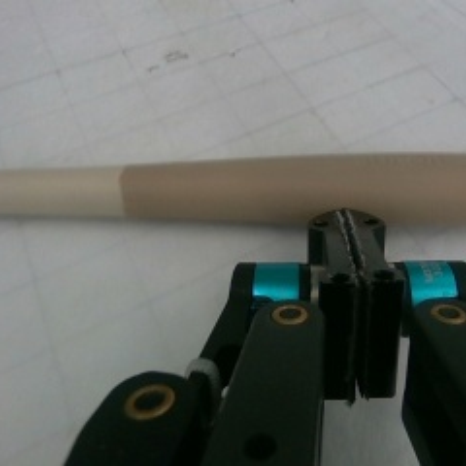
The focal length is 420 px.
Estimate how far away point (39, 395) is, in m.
0.094
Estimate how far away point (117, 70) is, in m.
0.148
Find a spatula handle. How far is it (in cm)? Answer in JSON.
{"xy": [276, 189], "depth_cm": 10.1}
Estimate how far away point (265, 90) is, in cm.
14.7
